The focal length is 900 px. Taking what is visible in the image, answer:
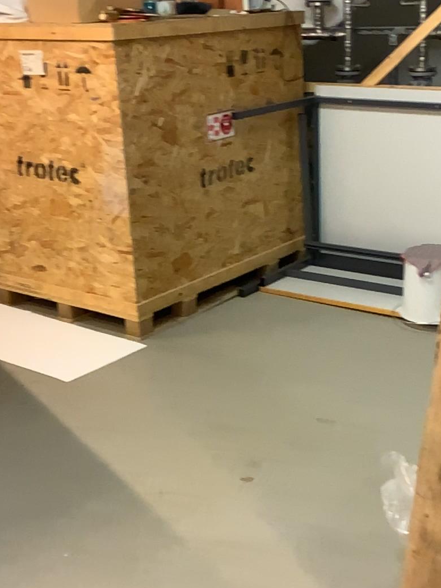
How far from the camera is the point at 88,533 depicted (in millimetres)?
2689

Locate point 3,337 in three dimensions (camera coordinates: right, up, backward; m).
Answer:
(-0.98, -0.20, -4.18)

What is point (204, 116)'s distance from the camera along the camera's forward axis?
4324mm

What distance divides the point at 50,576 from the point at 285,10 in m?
3.33

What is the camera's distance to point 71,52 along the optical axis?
391 centimetres

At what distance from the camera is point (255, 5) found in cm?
477

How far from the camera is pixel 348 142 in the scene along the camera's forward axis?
485 centimetres

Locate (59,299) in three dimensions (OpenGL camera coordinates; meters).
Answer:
(-0.78, -0.03, -4.42)

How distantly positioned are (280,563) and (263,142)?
2.70 m

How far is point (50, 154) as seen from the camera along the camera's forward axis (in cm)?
420

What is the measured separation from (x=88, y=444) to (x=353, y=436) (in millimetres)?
929

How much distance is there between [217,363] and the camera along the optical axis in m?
3.83

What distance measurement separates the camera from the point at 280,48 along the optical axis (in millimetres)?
4698

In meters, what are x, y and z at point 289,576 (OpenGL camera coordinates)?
(0.19, -0.76, -2.44)

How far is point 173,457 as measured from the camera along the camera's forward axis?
3.10 m
